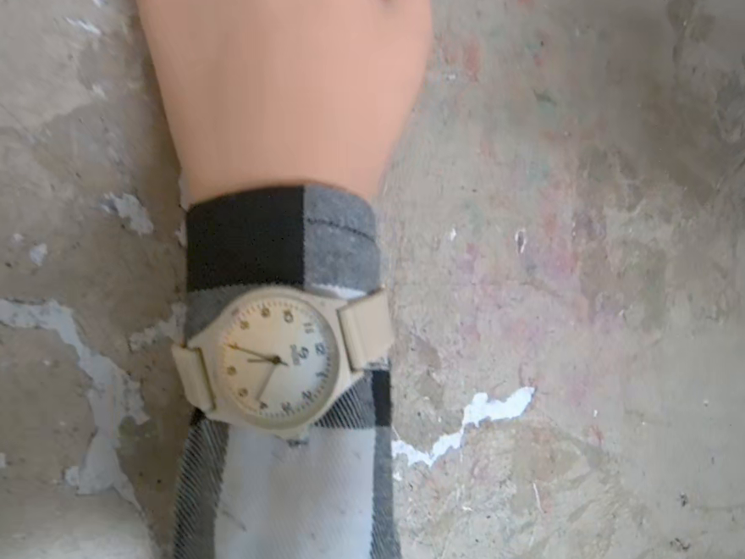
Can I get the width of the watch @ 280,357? about 4.2 centimeters
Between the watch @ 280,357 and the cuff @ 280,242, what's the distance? about 2.7 centimeters
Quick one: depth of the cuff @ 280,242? about 13.8 centimeters
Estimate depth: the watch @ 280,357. about 13.2 centimeters
